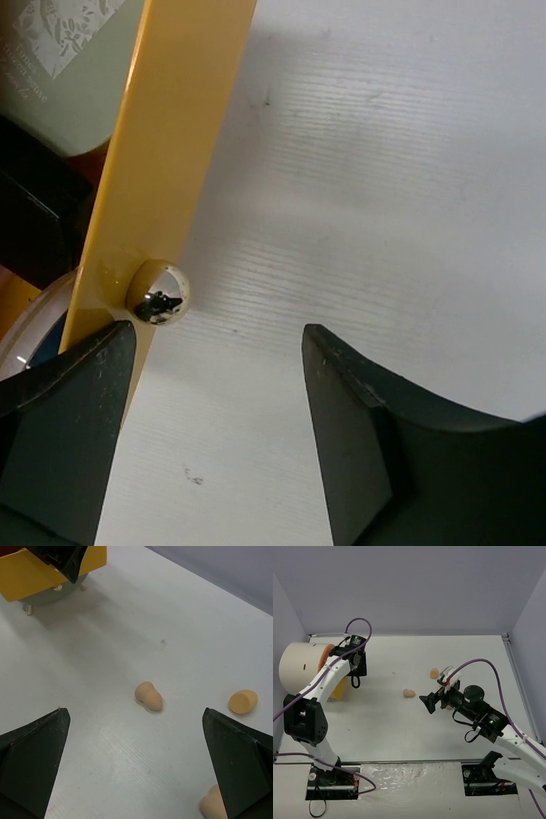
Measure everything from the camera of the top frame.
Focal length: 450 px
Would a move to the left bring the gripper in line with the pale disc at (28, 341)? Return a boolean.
true
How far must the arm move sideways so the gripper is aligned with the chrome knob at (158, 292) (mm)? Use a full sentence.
With respect to the gripper tips, the lateral displacement of the chrome knob at (158, 292) is 19 mm left.
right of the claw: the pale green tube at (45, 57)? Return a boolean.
false
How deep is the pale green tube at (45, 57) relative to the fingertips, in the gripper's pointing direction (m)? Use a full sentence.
The remaining forward travel before the fingers are even with the pale green tube at (45, 57) is 0.081 m.
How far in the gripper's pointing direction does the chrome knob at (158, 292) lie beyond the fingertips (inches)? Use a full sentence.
To be level with the chrome knob at (158, 292), the gripper must still advance 0.2 in.
